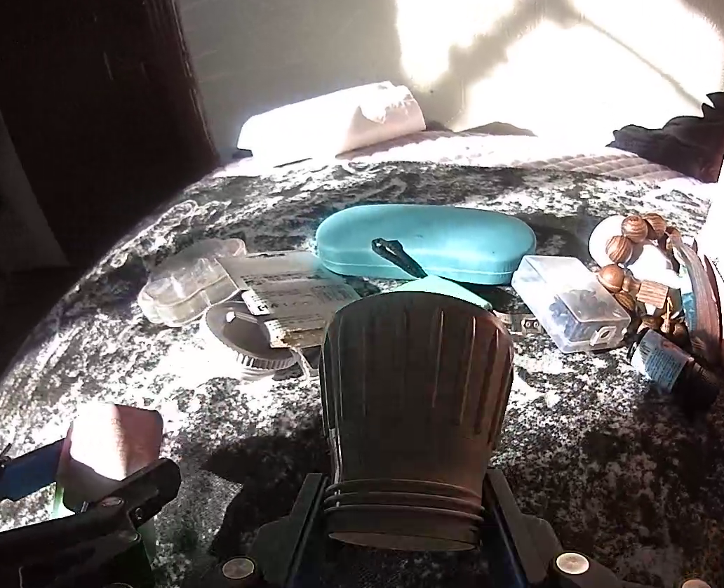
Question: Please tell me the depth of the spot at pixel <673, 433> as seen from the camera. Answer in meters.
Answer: It's 0.173 meters away.

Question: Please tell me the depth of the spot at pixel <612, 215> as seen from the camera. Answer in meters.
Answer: It's 0.344 meters away.

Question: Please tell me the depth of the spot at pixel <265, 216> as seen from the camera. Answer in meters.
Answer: It's 0.423 meters away.

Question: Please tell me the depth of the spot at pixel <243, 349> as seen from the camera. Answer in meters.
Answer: It's 0.223 meters away.

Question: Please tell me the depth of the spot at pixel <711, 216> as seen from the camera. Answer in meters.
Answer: It's 0.237 meters away.

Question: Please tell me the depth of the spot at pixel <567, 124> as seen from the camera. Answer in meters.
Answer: It's 0.577 meters away.

